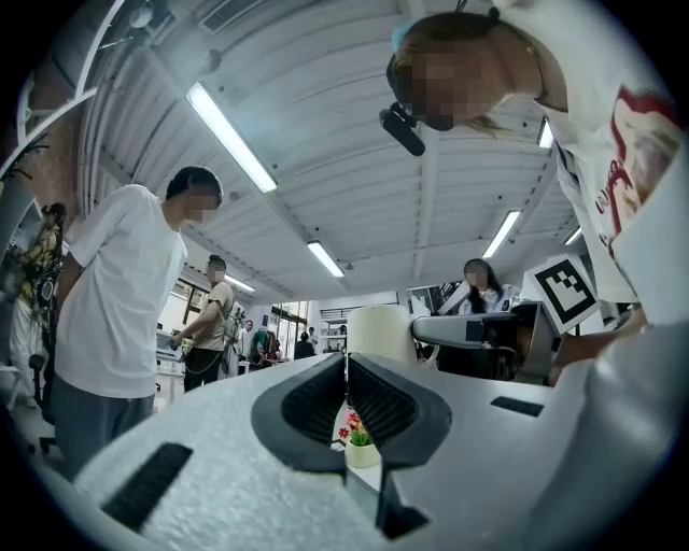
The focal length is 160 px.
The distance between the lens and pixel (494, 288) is 3.1 feet.
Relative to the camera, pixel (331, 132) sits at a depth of 4.4 feet.
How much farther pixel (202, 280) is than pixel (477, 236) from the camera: 4.2 feet.
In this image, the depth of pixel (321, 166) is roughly 5.5 feet.
